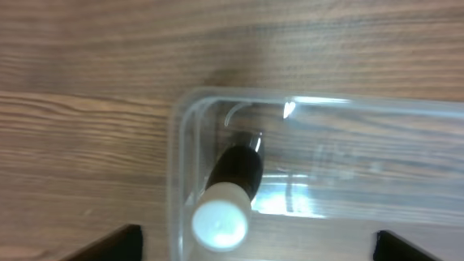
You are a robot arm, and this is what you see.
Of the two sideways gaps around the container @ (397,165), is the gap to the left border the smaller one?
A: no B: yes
A: no
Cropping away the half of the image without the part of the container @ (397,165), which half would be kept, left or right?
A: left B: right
B: right
